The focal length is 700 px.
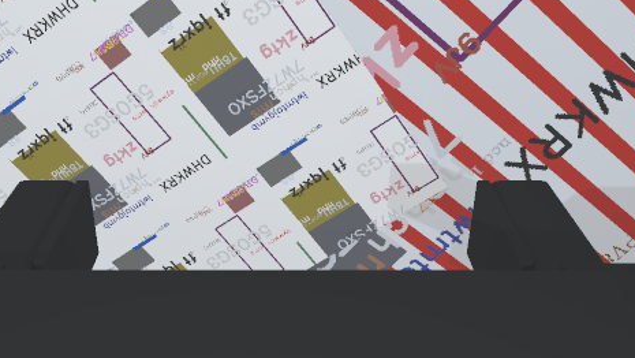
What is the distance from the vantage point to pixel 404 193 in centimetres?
24.2

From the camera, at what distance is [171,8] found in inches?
8.16

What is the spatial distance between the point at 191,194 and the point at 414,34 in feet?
0.295

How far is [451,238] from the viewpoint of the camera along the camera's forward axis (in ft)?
0.829

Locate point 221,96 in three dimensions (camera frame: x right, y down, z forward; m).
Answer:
(-0.030, -0.026, 0.221)

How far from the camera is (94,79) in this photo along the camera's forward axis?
216 millimetres

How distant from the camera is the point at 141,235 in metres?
0.244

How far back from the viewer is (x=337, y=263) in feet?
0.835

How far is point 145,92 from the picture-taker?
0.219 metres

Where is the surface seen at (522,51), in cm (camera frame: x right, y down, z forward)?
(6.3, -3.9, 22.1)

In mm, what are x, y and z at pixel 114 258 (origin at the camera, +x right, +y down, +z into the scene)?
(-72, 28, 248)

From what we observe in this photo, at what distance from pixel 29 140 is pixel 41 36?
36mm

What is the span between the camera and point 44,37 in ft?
0.685

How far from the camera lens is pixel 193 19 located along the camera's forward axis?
0.687 ft
